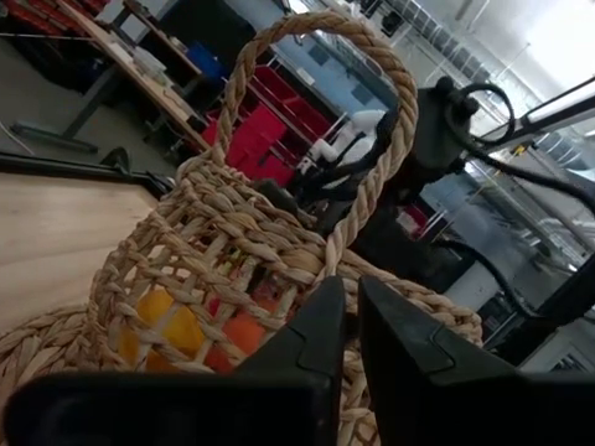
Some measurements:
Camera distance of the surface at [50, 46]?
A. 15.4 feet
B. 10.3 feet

B

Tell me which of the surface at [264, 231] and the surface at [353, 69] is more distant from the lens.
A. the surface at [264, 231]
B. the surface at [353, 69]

B

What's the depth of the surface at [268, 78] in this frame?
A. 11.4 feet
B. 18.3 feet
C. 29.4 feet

A

